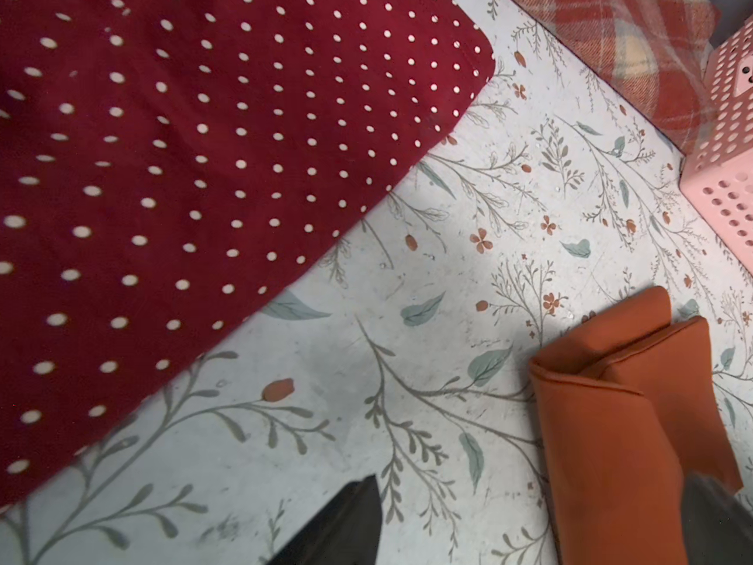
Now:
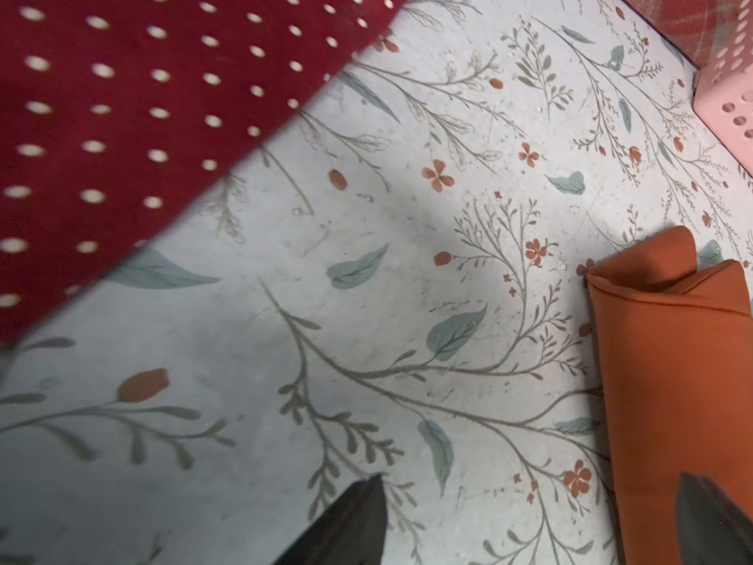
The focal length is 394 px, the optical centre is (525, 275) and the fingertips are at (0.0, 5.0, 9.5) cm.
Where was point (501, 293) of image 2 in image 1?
[523, 335]
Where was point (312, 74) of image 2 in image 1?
[402, 166]
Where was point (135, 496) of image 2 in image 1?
[270, 470]
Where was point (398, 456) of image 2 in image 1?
[444, 458]
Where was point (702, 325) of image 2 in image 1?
[671, 372]
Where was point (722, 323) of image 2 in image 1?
[687, 371]
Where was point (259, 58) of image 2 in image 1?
[371, 157]
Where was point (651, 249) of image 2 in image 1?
[641, 305]
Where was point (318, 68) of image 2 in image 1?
[406, 161]
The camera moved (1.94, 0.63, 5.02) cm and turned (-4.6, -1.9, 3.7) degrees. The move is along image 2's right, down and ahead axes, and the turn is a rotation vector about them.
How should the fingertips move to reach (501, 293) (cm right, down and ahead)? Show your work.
Match in image 1: (523, 335)
Lens distortion: small
With the camera's turn undone = (523, 335) rotated by (4.6, 1.9, -3.7) degrees = (539, 303)
Disparity in x = 539 - 501 = 38 px
Pixels from centre = 539 - 525 = 14 px
Depth = (focal length × move right - pixels from centre × move ahead) / disparity = (394 × 1.94 - 14 × 5.02) / 38 = (764.36 - 70.28) / 38 = 694.08 / 38 = 18.3 cm
Right of the camera = (x - centre x) × depth / focal length = (501 - 525) × 18.3 / 394 = -1.1 cm
Down from the camera = (y - centre y) × depth / focal length = (293 - 275) × 18.3 / 394 = 0.8 cm
From the fingertips = (right, down, depth) - fingertips = (-1.1, 0.8, 18.3) - (0.0, 5.0, 9.5) = (-1.1, -4.2, 8.8) cm
Between the fingers? no
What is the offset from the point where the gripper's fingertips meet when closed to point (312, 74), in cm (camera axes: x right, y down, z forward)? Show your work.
Match in image 1: (402, 166)
Lens distortion: small
With the camera's turn undone = (402, 166) rotated by (4.6, 1.9, -3.7) degrees = (405, 140)
Disparity in x = 405 - 312 = 93 px
Pixels from centre = 405 - 525 = -120 px
Depth = (focal length × move right - pixels from centre × move ahead) / disparity = (394 × 1.94 - (-120) × 5.02) / 93 = (764.36 - (-602.4)) / 93 = 1366.76 / 93 = 14.7 cm
Right of the camera ≈ -8.0 cm
Down from the camera ≈ -7.0 cm
From the fingertips = (right, down, depth) - fingertips = (-8.0, -7.0, 14.7) - (0.0, 5.0, 9.5) = (-8.0, -12.0, 5.2) cm
Between the fingers? no
